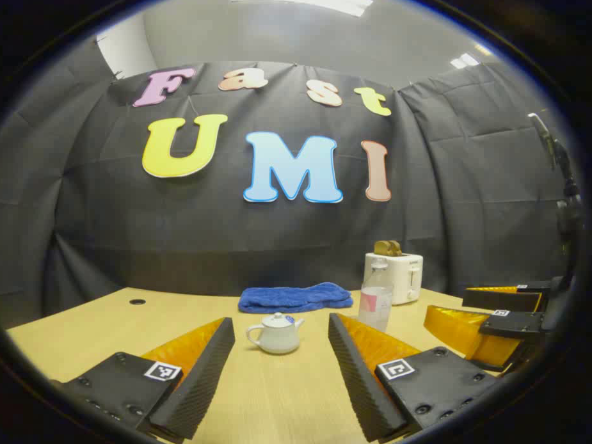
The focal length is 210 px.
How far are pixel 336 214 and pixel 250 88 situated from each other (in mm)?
808

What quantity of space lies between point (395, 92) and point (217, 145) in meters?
1.129

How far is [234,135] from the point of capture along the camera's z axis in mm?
736

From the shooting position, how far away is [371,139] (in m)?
0.866

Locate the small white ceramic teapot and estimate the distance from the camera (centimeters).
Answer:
(276, 334), 31.8 centimeters

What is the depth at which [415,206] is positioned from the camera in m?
0.835

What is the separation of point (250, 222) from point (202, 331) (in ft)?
1.991

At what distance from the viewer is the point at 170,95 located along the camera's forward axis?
70.5cm

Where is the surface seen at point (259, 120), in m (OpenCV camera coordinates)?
(-0.146, -0.498, 0.771)

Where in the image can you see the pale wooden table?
(80, 327)

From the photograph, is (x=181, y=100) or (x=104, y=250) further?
(x=181, y=100)

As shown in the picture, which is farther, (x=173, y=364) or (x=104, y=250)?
(x=104, y=250)

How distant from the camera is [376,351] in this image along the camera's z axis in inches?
3.27

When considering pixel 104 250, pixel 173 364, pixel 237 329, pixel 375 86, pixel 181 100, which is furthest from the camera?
pixel 375 86

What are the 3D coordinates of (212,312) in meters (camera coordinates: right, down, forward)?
(-0.236, 0.294, 0.496)

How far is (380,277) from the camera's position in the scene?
344 millimetres

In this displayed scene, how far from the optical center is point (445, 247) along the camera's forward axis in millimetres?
762

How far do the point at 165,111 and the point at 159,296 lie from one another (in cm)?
92.0

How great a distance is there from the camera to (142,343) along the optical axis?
24.8cm
